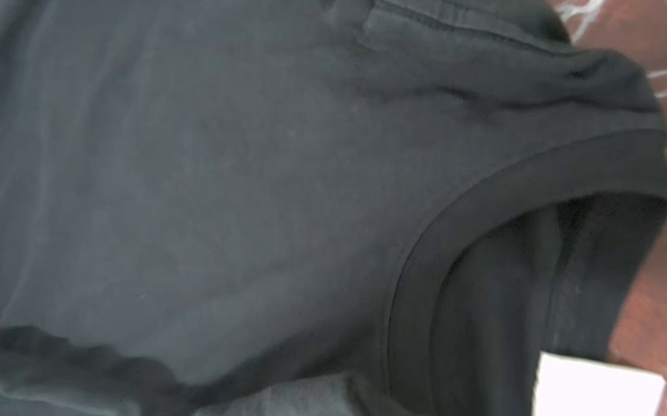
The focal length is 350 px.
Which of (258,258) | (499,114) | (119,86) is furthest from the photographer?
(119,86)

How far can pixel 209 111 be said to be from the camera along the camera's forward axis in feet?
0.690

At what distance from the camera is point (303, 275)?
0.597 feet

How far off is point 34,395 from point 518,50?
0.367 meters

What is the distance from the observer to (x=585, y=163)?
0.124 metres

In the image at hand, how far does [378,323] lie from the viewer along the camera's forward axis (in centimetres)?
16.5

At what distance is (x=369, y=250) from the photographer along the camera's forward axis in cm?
16.7

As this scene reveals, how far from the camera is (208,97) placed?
0.211 metres

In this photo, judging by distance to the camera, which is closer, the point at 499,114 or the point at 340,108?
the point at 499,114

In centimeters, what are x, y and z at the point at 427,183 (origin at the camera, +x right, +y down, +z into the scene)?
(4.3, -1.0, 15.3)

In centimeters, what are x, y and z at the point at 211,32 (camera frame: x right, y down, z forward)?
(-6.6, -9.0, 21.1)

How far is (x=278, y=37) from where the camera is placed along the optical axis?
0.625 ft

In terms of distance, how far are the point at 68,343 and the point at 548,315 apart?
32.1 centimetres

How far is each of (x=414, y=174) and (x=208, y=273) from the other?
132 mm

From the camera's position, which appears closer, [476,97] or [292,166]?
[476,97]

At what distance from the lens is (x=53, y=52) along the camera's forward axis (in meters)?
0.274

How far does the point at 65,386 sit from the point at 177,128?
0.635 feet

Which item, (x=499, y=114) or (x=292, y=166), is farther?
(x=292, y=166)

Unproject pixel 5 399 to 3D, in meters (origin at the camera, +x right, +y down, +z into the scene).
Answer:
(-0.253, 0.142, 0.295)

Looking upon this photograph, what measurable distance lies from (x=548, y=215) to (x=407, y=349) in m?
0.084

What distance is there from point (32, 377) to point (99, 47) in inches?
8.97

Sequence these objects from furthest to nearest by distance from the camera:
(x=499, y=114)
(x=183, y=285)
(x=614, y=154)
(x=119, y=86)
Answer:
(x=119, y=86)
(x=183, y=285)
(x=499, y=114)
(x=614, y=154)

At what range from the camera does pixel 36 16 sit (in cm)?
28.1
